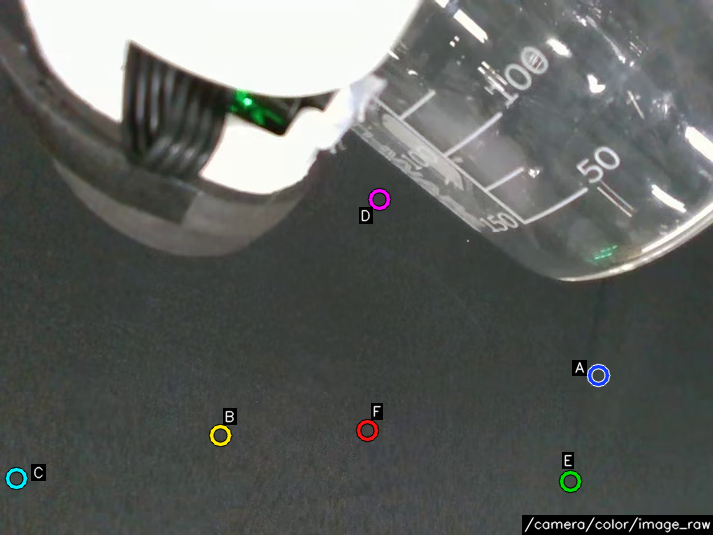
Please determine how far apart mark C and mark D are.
About 16.7 cm.
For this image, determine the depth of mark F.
About 28.4 cm.
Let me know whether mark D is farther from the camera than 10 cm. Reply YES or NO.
YES.
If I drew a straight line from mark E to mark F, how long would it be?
About 11.5 cm.
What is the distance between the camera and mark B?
About 25.7 cm.
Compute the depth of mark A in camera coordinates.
About 33.7 cm.
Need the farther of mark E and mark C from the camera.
Mark E.
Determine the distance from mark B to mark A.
About 18.8 cm.
